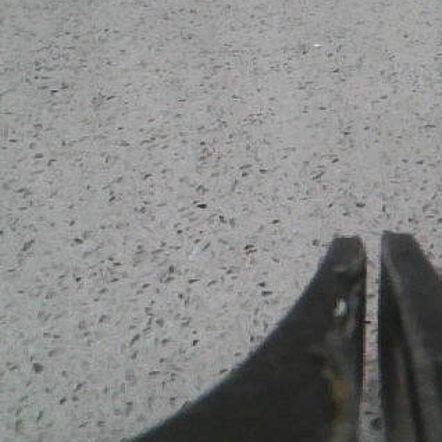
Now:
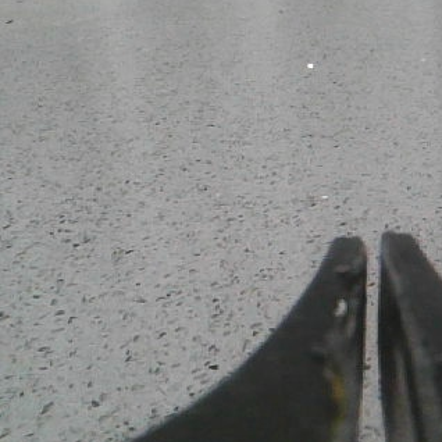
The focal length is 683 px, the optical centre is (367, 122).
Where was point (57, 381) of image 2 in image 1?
[39, 220]
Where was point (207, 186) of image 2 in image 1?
[192, 35]
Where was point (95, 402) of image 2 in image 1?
[79, 239]
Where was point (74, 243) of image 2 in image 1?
[52, 90]
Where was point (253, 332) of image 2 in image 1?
[243, 173]
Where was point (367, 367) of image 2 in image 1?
moved
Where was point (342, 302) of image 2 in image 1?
on the gripper
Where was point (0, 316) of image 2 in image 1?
out of view
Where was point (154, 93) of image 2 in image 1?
out of view
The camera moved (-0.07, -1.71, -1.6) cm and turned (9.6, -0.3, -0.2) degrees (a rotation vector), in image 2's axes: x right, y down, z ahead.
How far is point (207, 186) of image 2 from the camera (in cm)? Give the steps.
Same point in image 1: (192, 35)
Lens distortion: small
Corrected for the turn = (192, 35) rotated by (-9.6, 0.3, 0.2) degrees = (197, 149)
Shift in y = 149 - 186 = -37 px
Pixels from centre = 149 - 122 = 27 px
Depth = (focal length * move down - pixels from centre * move ahead) / shift = (683 * (-1.71) - 27 * (-1.6)) / (-37) = (-1167.93 - (-43.2)) / (-37) = -1124.73 / (-37) = 30.4 cm
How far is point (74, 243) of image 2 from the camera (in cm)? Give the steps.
Same point in image 1: (52, 90)
Lens distortion: small
Corrected for the turn = (52, 90) rotated by (-9.6, 0.3, 0.2) degrees = (54, 204)
Shift in y = 204 - 243 = -39 px
Pixels from centre = 204 - 122 = 82 px
Depth = (focal length * move down - pixels from centre * move ahead) / shift = (683 * (-1.71) - 82 * (-1.6)) / (-39) = (-1167.93 - (-131.2)) / (-39) = -1036.73 / (-39) = 26.6 cm
